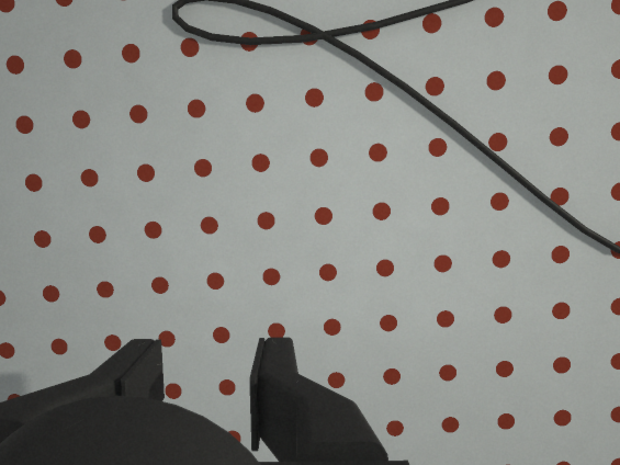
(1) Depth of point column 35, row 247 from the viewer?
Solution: ~199 mm
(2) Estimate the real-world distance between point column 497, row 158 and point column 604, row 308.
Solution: ~92 mm
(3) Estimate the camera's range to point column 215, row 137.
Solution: ~192 mm
